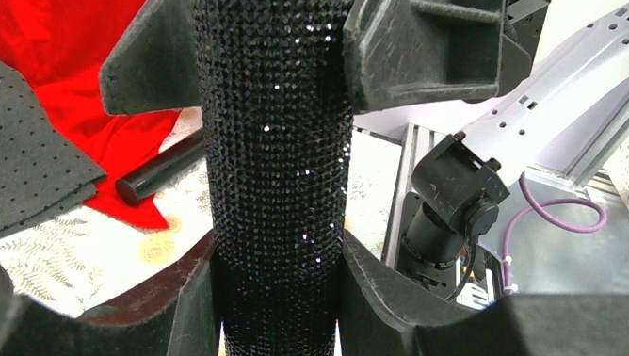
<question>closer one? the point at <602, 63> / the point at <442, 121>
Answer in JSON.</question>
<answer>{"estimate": "point at <602, 63>"}</answer>
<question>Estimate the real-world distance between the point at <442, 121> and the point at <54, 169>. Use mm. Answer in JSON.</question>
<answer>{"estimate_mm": 614}</answer>
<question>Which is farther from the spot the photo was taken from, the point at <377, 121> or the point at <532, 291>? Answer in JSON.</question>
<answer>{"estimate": "point at <377, 121>"}</answer>
